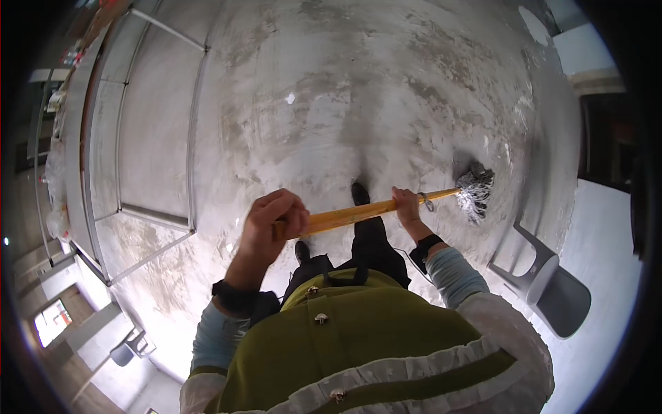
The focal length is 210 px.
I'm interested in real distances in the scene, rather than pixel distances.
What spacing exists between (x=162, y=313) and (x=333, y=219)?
8.178 feet

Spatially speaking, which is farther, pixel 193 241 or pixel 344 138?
pixel 193 241

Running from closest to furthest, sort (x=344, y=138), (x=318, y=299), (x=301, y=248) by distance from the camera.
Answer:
(x=318, y=299) → (x=344, y=138) → (x=301, y=248)

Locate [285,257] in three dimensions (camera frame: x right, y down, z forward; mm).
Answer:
(-245, 307, 1277)

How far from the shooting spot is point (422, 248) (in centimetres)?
41.5

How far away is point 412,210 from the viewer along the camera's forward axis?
450mm

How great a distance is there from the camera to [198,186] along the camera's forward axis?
119.0 cm

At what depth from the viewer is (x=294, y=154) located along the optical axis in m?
1.114

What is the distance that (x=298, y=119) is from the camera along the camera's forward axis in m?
1.070

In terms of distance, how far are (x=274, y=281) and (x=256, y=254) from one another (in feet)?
3.662

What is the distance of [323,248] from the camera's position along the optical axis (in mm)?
1207

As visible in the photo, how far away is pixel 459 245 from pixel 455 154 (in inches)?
22.34

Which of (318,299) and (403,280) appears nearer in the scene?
(318,299)

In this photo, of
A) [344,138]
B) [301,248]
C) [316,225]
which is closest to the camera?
[316,225]

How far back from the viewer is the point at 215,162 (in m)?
1.153

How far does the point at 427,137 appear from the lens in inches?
40.96

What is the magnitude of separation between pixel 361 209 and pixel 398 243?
84.1cm

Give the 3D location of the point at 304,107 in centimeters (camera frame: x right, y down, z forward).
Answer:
(-11.3, -53.8, 104.7)

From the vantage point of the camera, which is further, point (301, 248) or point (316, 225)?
point (301, 248)

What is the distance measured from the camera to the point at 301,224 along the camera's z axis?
0.282m

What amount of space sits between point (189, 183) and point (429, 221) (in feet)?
4.954

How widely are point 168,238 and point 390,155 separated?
1.714m

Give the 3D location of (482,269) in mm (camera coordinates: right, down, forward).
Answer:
(1099, 433, 1140)
